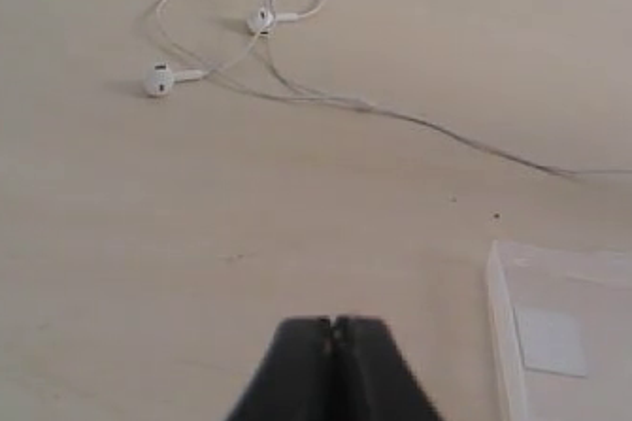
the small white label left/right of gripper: Right.
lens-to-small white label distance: 15.3 inches.
